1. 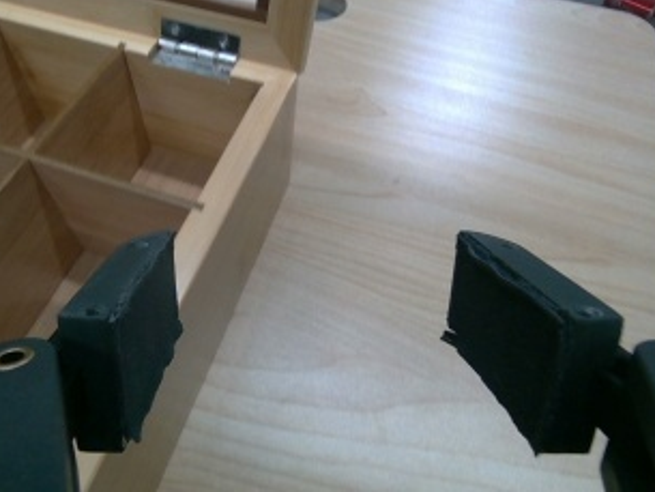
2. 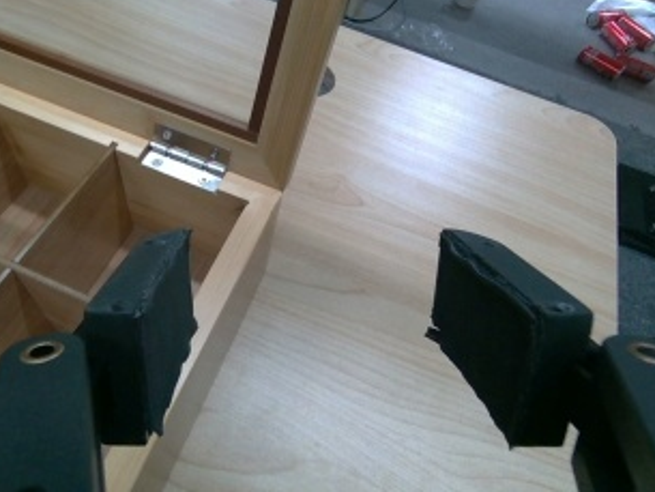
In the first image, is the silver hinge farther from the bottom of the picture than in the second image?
yes
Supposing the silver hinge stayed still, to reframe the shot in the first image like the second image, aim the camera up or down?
up
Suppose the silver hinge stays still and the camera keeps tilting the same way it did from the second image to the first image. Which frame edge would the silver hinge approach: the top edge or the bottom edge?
the top edge
